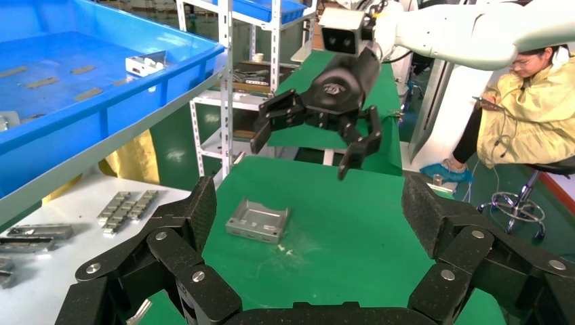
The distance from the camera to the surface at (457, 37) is 422 mm.
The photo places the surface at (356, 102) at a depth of 334 mm.
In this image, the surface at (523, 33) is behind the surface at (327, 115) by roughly 67 mm.
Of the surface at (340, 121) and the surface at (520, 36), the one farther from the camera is the surface at (520, 36).
